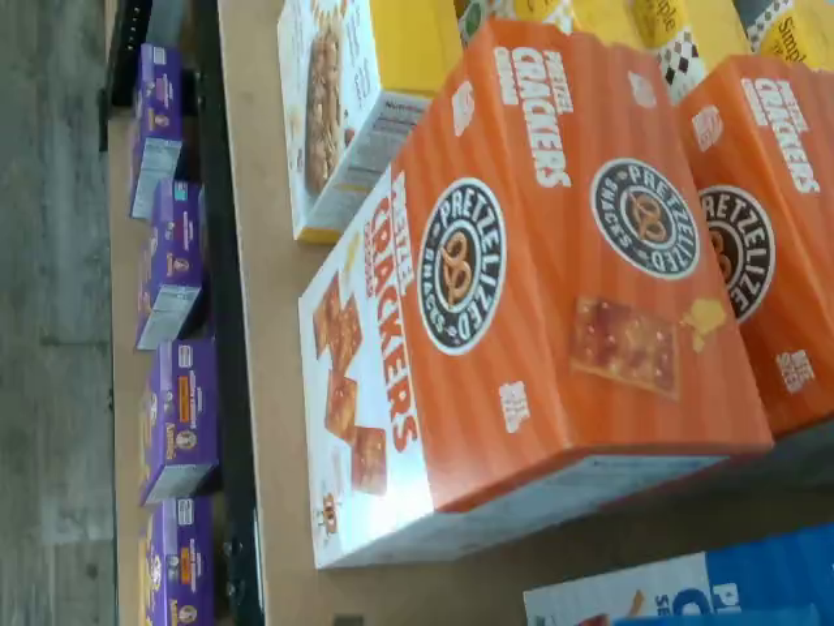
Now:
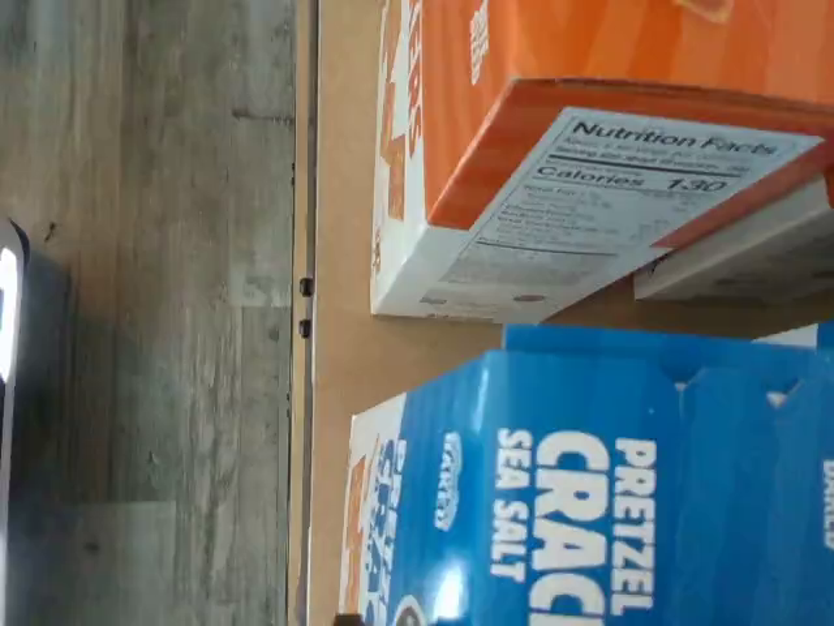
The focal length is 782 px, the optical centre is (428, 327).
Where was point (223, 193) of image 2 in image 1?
[31, 425]
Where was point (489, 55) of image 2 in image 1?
[530, 419]
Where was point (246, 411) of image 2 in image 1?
out of view
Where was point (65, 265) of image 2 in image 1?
out of view
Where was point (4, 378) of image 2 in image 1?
out of view
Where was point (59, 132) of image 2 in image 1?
out of view
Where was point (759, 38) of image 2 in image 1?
[695, 406]
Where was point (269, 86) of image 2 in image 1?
[80, 313]
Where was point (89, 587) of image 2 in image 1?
out of view
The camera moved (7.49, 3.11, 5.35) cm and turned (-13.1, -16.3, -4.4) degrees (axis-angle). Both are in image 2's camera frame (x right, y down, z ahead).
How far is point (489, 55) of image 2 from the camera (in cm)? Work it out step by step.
In image 1: (530, 419)
Lens distortion: small
With the camera's turn undone = (530, 419) rotated by (13.1, 16.3, 4.4) degrees = (771, 256)
Parallax in x = 771 − 489 = 282 px
Pixels from centre = 771 − 428 = 343 px
Depth = (focal length × move right − pixels from centre × move ahead) ÷ parallax = (782 × 7.49 − 343 × 5.35) ÷ 282 = (5857.18 − 1835.05) ÷ 282 = 4022.13 ÷ 282 = 14.3 cm
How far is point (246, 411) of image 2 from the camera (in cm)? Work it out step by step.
In image 1: out of view, so can't triangulate
Estimated depth ≈ 101.7 cm
